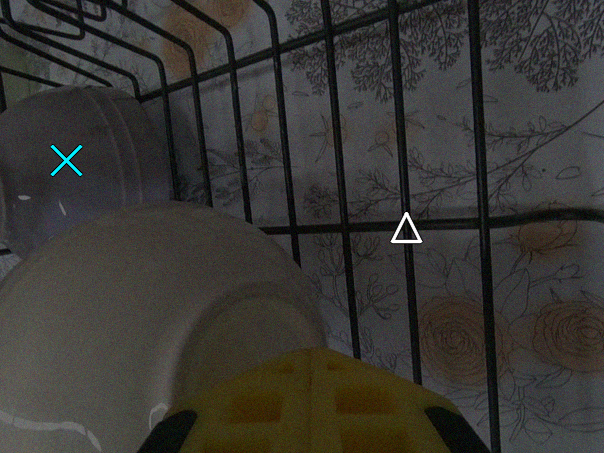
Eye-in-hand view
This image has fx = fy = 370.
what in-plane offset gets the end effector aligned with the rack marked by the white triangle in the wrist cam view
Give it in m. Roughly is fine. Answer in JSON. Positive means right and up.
{"right_m": 0.04, "up_m": 0.01}
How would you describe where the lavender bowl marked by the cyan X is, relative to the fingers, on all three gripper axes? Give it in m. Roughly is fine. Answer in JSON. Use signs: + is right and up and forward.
{"right_m": -0.11, "up_m": 0.03, "forward_m": 0.10}
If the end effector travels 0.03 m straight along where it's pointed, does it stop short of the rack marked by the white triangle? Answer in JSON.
{"answer": true}
